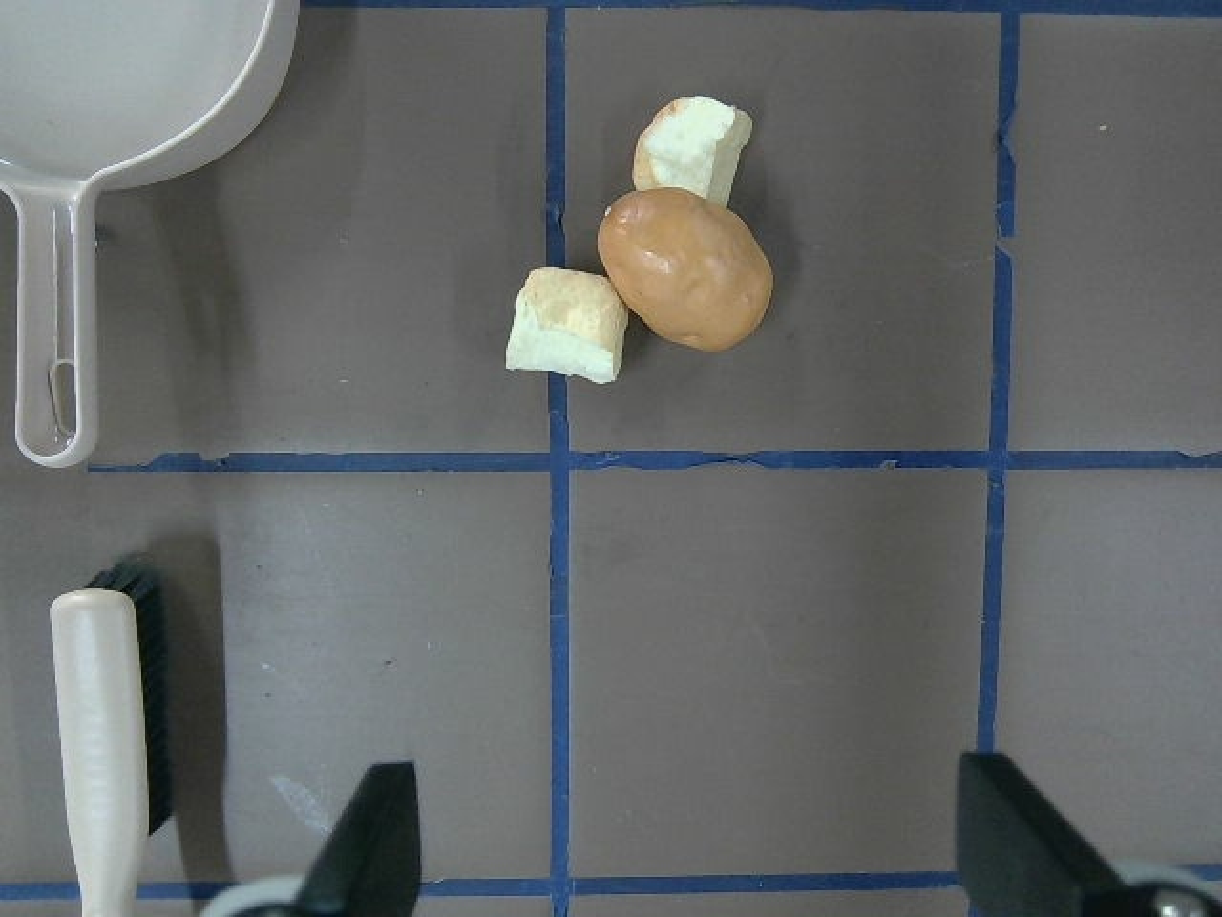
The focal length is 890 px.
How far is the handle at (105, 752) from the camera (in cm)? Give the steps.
Real size: about 3.9 cm
Edge pixels: (61, 756), (144, 749)
Size in pixels = sqrt((144 - 61)^2 + (756 - 749)^2) = 83 px
Distance = focal length * real size / size in pixels = 890 * 3.9 / 83 = 41.8 cm
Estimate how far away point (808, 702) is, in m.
0.486
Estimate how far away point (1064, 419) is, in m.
0.475
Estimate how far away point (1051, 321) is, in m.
0.470
